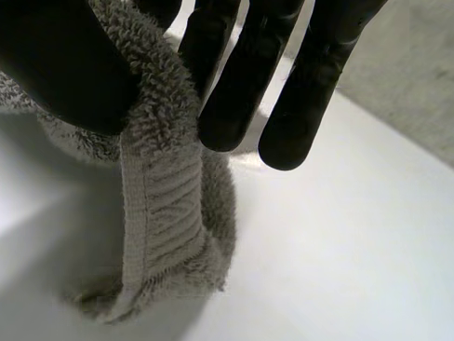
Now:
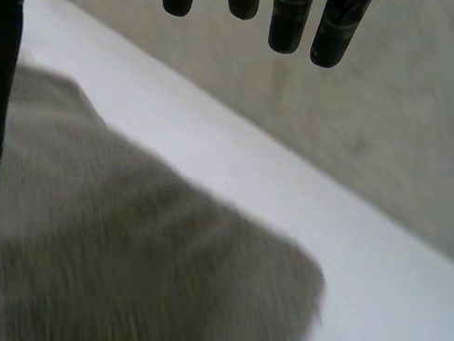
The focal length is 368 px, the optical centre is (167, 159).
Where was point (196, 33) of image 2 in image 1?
out of view
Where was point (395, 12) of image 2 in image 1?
out of view
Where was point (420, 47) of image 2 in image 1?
out of view
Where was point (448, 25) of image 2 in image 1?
out of view
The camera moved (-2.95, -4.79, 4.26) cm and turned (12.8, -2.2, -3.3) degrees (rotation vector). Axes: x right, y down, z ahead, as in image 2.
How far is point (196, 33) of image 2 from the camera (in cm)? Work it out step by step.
Same point in image 1: out of view, so can't triangulate
Depth ≈ 72.5 cm
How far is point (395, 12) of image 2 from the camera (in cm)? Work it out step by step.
Same point in image 1: out of view, so can't triangulate
Depth ≈ 54.7 cm
